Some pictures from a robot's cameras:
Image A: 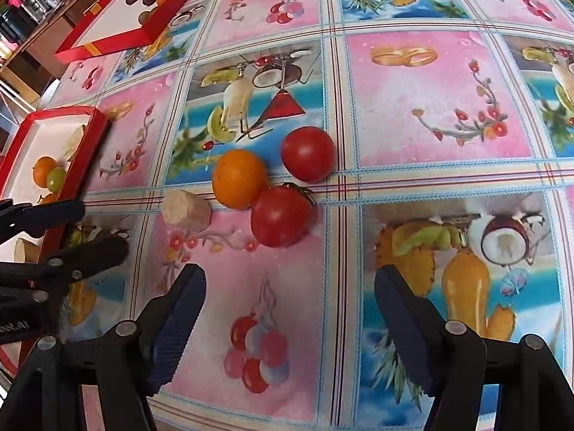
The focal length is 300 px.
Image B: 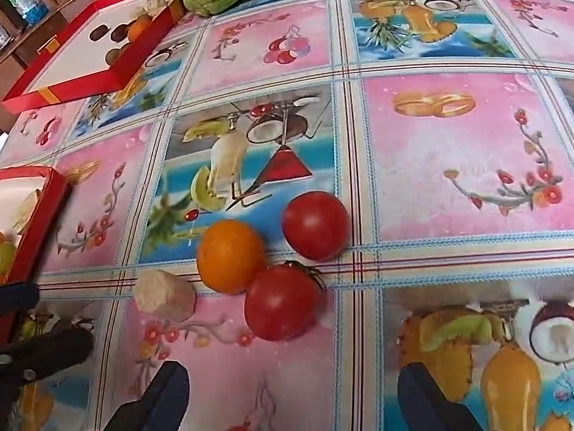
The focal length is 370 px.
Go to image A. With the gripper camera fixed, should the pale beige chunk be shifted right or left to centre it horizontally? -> Right
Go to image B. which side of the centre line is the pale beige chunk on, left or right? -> Left
